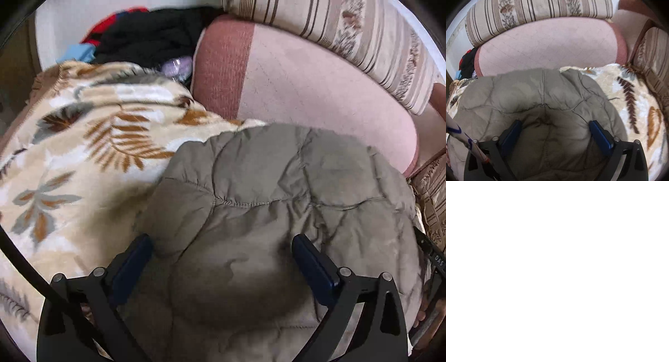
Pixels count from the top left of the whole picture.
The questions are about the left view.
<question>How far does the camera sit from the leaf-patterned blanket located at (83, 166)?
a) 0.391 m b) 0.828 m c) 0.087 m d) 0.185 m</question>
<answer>d</answer>
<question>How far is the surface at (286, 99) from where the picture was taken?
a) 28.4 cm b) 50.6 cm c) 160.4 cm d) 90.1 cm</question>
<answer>a</answer>
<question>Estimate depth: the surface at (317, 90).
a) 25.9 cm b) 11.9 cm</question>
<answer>a</answer>
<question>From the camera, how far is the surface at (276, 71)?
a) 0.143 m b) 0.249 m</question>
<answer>b</answer>
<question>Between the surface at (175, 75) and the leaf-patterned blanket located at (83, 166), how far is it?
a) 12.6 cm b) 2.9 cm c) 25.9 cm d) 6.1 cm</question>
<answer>c</answer>
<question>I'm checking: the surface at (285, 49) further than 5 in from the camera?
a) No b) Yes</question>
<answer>b</answer>
